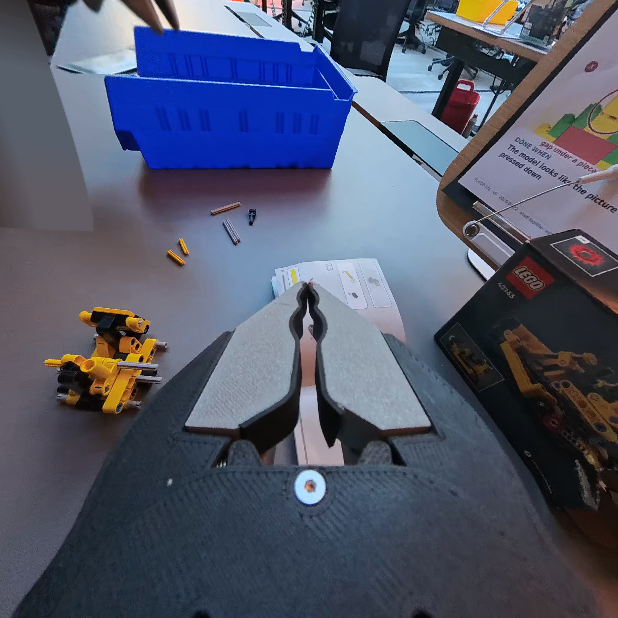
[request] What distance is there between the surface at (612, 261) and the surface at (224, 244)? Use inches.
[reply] 12.1 inches.
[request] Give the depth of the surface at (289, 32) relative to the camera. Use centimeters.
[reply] 102.5 centimeters.
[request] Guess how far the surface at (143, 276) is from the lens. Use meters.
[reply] 0.255 meters.
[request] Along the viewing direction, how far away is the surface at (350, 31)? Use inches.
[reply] 47.9 inches.
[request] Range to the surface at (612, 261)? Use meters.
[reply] 0.145 meters.
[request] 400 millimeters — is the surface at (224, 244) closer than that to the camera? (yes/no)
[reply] Yes.
